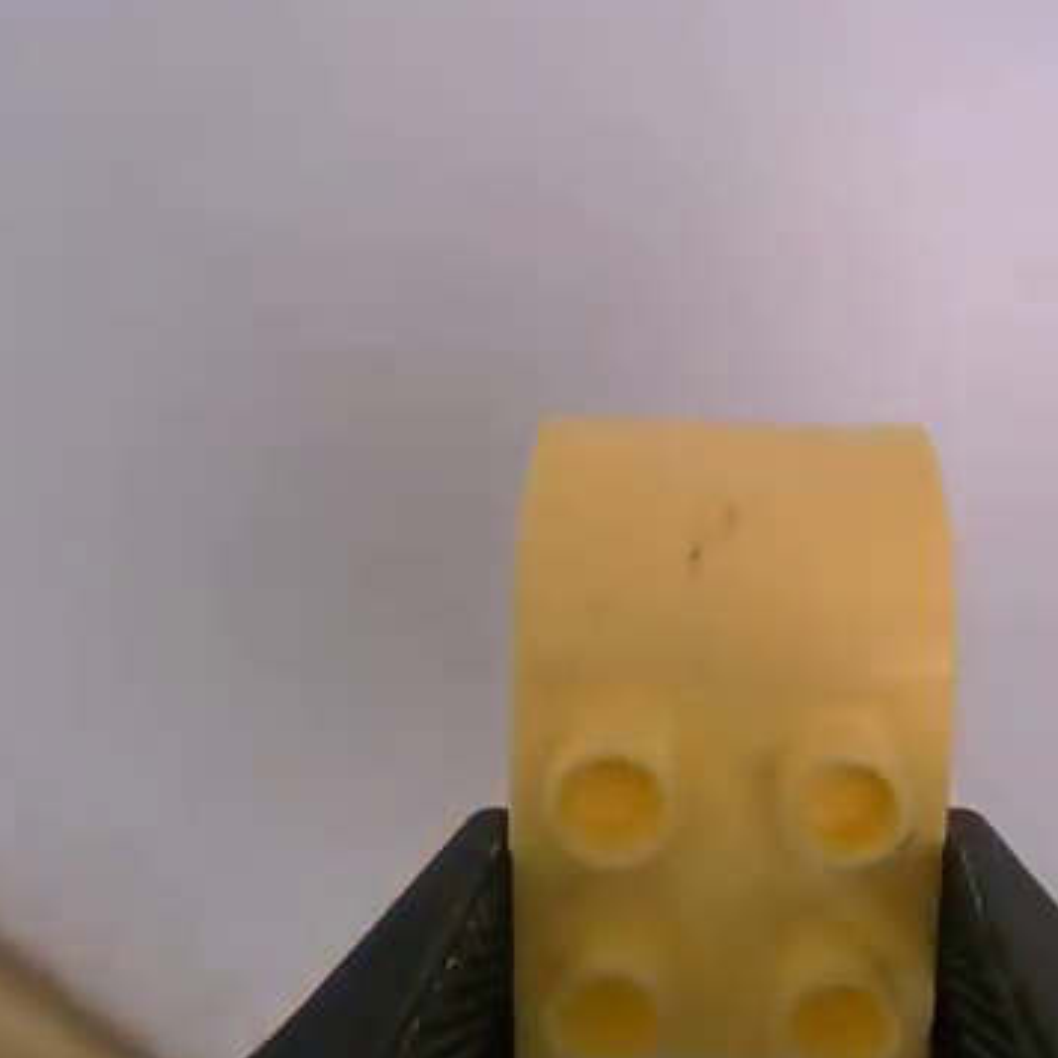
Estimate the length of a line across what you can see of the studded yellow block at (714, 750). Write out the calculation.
Actual span ≈ 3.1 cm
Endpoints: (511, 745), (945, 756)
Span in the image = sqrt((945 - 511)^2 + (756 - 745)^2) = 434 px
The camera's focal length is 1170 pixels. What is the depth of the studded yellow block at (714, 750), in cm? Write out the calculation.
Depth = focal length * actual span / span in the image = 1170 * 3.1 / 434 = 8.4 cm
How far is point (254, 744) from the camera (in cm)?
24.4
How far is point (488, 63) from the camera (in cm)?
21.9
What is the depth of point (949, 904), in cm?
8.0
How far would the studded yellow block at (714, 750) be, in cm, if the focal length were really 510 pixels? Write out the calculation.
Depth = focal length * actual span / span in the image = 510 * 3.1 / 434 = 3.6 cm
